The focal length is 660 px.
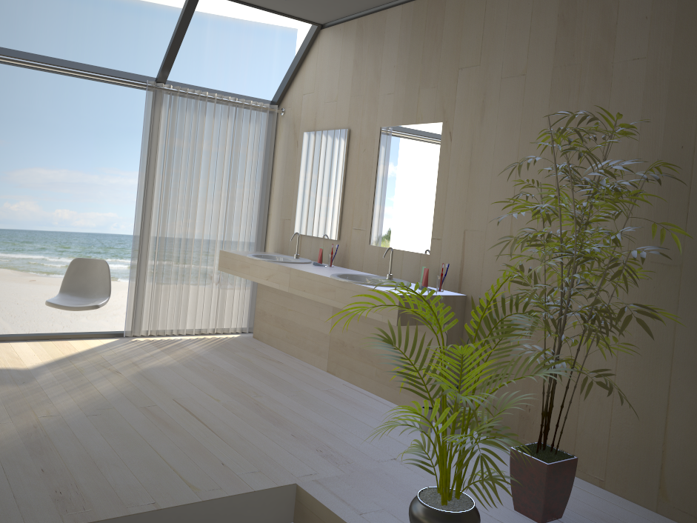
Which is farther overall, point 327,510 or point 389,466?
point 389,466

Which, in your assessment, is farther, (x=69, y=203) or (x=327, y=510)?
(x=69, y=203)

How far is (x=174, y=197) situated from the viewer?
5.43m

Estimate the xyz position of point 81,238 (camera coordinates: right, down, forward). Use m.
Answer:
(-5.98, -0.53, 14.69)

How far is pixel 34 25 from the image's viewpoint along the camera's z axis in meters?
13.7

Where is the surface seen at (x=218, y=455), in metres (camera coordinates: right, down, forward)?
(-0.62, 0.92, 3.17)

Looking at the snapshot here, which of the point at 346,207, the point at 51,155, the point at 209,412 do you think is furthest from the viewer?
the point at 51,155

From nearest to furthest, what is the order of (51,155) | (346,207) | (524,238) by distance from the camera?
1. (524,238)
2. (346,207)
3. (51,155)

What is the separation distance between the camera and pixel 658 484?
3022 mm

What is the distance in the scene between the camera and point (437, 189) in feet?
13.9

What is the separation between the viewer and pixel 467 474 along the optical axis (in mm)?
3252

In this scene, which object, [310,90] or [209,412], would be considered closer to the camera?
[209,412]

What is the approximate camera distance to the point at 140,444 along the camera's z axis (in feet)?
10.6

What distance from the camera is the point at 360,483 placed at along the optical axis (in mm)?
3024

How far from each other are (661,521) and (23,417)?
3.09m

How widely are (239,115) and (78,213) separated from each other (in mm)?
10257

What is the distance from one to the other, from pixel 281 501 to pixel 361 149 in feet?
9.11

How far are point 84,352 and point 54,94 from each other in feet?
36.6

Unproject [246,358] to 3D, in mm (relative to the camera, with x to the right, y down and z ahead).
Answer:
(-790, 749, 5124)

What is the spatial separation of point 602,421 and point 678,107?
5.02ft

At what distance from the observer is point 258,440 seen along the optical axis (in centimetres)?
343

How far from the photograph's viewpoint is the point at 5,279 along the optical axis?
556 inches

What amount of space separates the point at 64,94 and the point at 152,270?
34.8 ft
